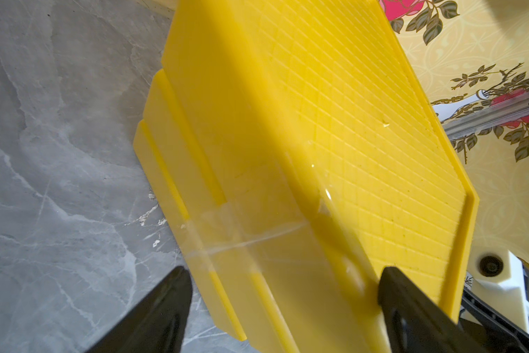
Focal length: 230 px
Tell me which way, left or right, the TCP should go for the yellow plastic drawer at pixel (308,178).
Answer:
right
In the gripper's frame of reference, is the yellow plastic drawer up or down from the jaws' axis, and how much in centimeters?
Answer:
up 3.7
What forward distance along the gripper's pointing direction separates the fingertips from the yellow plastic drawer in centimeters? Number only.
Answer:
1.3
